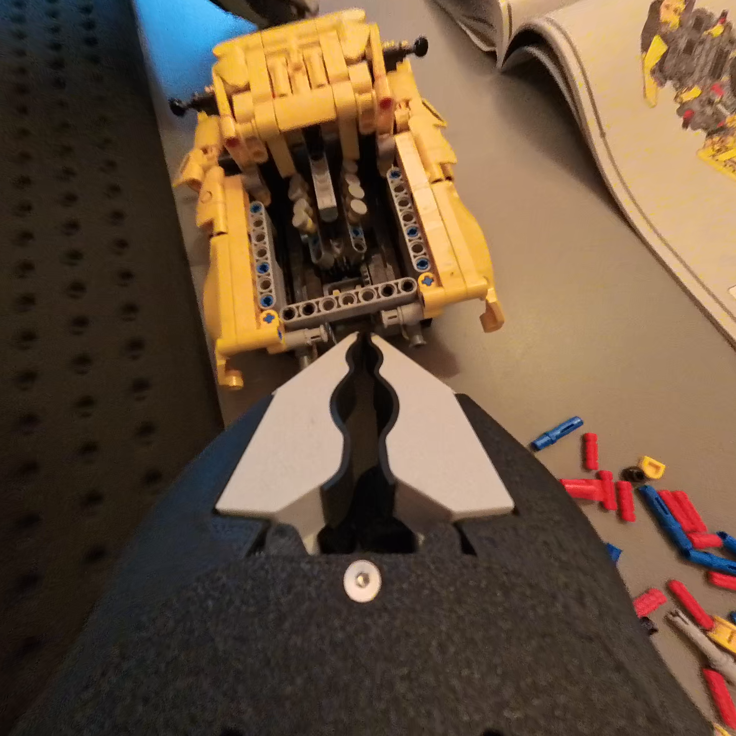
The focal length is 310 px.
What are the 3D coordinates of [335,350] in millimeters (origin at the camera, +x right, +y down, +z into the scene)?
(-12, -7, 118)

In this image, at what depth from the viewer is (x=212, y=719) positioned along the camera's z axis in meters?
0.037

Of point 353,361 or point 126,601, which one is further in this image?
point 353,361

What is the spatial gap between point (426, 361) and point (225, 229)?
0.111m

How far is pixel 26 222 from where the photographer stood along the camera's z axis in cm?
17.2

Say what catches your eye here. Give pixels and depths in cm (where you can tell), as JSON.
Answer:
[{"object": "yellow Lego vehicle model", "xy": [338, 178]}, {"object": "dark perforated panel", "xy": [70, 278], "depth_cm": 16.1}, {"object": "open instruction booklet", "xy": [638, 158], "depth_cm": 17.1}]

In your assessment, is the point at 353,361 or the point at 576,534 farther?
the point at 353,361

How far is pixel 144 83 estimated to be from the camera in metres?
0.229

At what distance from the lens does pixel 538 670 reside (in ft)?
0.134

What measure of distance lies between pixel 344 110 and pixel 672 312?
7.00 inches

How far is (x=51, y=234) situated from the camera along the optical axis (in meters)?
0.170

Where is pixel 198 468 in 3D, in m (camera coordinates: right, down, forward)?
(-0.040, 0.024, 0.073)

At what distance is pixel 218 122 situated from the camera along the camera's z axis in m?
0.151

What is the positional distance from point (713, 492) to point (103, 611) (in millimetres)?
202

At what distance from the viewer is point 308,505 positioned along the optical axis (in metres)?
0.067

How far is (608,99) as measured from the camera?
0.169 metres

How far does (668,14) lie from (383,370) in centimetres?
26.0
